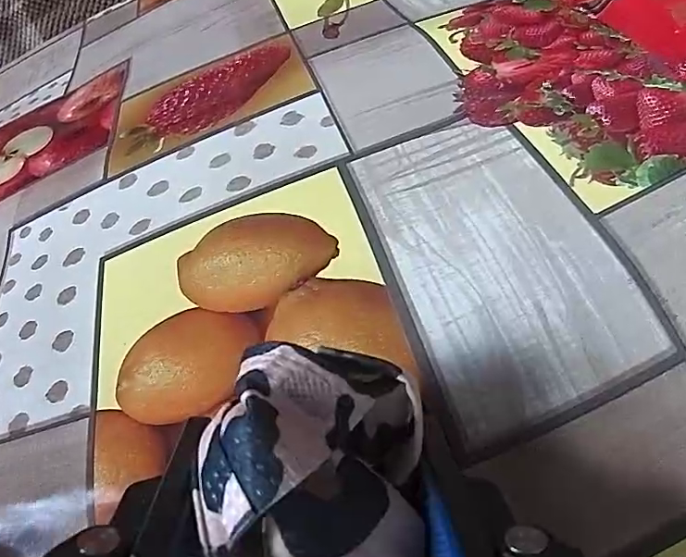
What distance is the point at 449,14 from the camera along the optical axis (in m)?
0.25

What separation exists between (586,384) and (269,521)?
8.0 cm

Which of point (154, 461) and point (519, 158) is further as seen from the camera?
point (519, 158)

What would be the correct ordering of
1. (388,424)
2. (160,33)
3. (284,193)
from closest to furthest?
(388,424) < (284,193) < (160,33)

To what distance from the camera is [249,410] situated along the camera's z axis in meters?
0.09

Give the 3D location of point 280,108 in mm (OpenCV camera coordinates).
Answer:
(-26, -73, 237)

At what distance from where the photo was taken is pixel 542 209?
0.16 metres

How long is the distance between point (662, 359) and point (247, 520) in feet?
0.32

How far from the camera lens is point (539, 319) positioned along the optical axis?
0.14 metres

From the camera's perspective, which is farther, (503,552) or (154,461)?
(154,461)

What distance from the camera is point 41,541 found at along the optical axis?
13.2cm

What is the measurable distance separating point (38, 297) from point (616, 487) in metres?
0.21

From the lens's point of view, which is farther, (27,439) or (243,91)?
(243,91)

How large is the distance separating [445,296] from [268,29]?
22.4 centimetres

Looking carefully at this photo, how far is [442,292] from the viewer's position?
15.1cm

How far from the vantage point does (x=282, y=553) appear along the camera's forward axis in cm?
7.7

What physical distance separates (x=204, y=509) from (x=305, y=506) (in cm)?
1.9

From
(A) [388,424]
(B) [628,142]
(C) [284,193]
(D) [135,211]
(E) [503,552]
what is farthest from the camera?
(D) [135,211]

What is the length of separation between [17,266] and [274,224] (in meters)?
0.12

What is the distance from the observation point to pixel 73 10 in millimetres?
530

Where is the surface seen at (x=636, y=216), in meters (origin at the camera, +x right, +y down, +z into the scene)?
(0.082, -0.017, 0.144)

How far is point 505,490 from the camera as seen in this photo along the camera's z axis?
0.11 m

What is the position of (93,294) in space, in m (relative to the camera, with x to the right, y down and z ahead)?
(-0.091, 0.006, 0.195)
